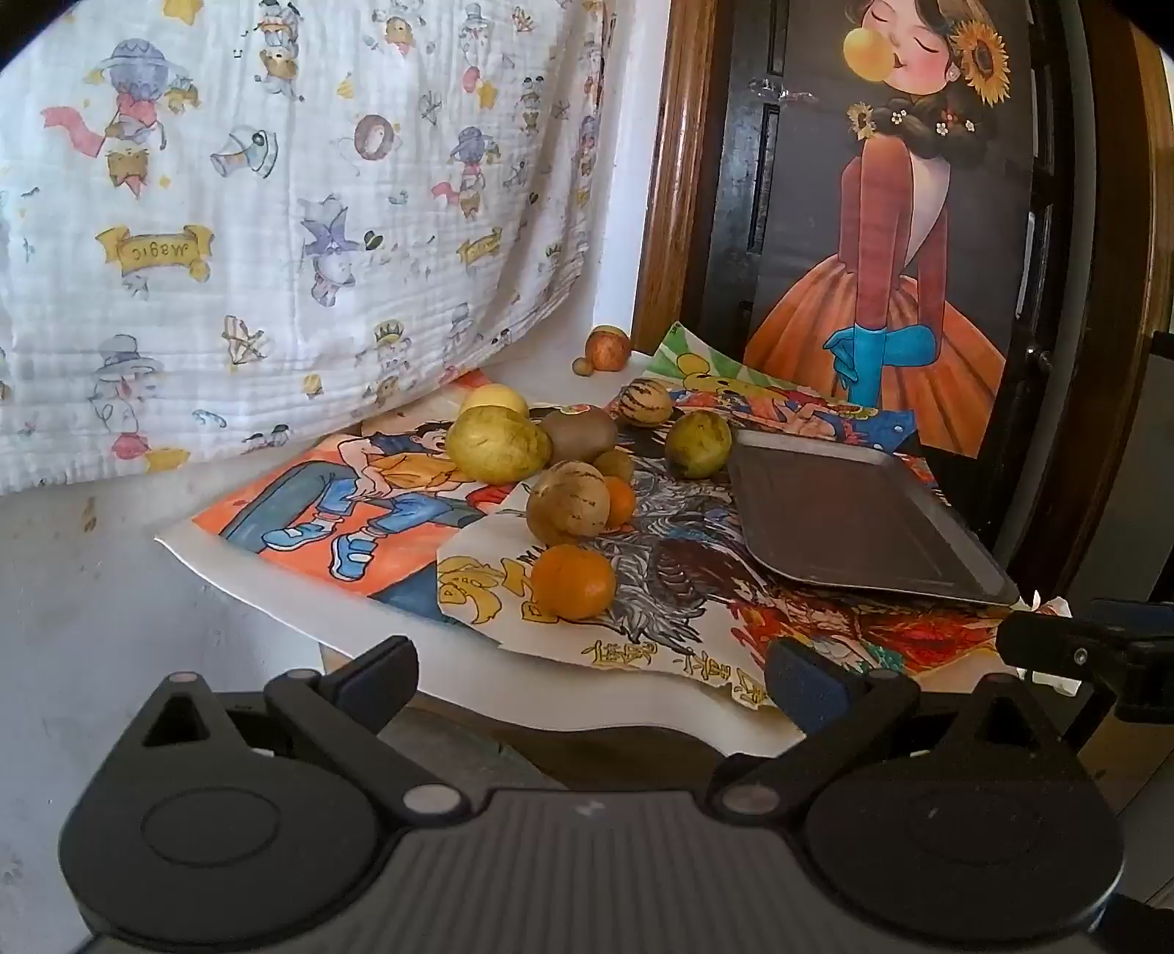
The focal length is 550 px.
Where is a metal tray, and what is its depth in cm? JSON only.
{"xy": [829, 514], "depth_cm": 40.3}
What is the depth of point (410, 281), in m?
0.378
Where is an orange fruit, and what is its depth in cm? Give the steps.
Pixel: (572, 581)
Opposite edges: (532, 569), (613, 597)
Apparent span = sqrt((613 - 532)^2 + (597 - 569)^2) = 86 px
Physical span ≈ 3.8 cm
Depth = focal length * physical span / apparent span = 550 * 3.8 / 86 = 24.3 cm
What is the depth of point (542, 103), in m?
0.443
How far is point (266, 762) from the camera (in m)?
0.059
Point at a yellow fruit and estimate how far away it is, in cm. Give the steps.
Pixel: (495, 445)
Opposite edges: (478, 480), (516, 413)
Apparent span = sqrt((516 - 478)^2 + (480 - 413)^2) = 77 px
Physical span ≈ 5.1 cm
Depth = focal length * physical span / apparent span = 550 * 5.1 / 77 = 36.4 cm
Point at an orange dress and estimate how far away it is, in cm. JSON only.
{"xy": [858, 286], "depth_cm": 92.7}
